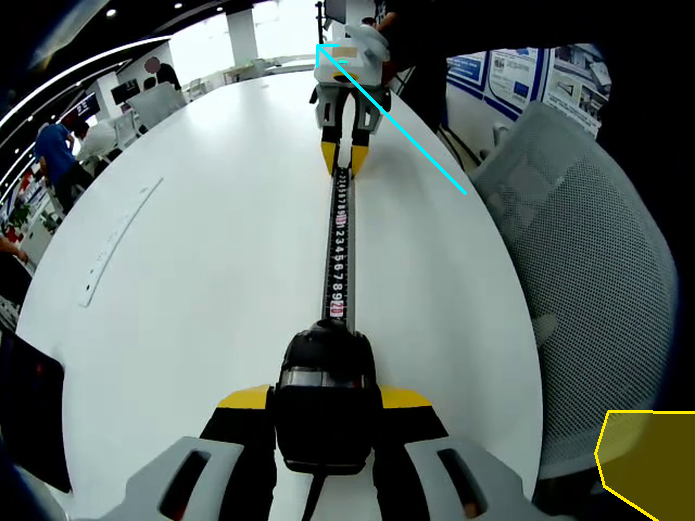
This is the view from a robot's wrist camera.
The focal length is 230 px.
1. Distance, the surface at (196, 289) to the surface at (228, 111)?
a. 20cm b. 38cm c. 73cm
c
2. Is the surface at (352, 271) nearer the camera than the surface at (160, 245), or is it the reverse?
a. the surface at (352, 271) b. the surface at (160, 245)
a
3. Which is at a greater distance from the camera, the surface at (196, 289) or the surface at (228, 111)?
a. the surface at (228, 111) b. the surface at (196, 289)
a
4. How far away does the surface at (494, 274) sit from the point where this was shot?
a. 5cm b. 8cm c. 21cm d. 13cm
c
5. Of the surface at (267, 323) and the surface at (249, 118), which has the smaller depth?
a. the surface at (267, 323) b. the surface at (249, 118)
a
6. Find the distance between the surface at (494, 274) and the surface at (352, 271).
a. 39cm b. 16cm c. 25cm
b
